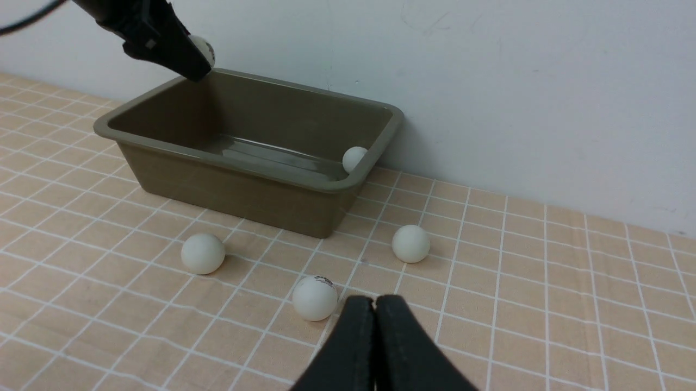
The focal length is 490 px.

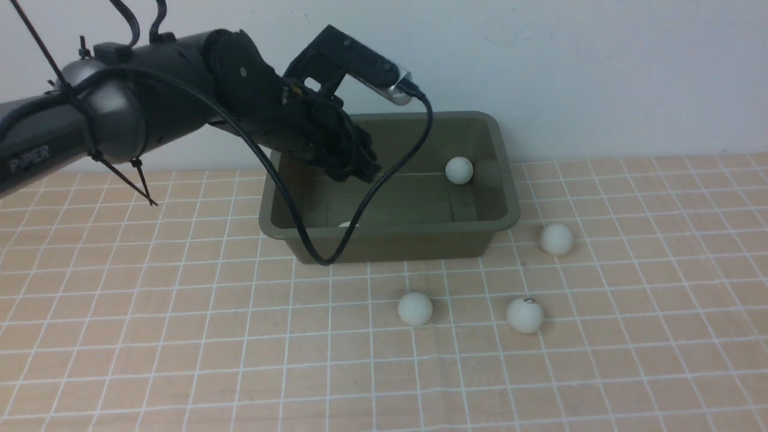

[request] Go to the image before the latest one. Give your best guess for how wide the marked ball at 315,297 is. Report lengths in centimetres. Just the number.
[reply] 4.1
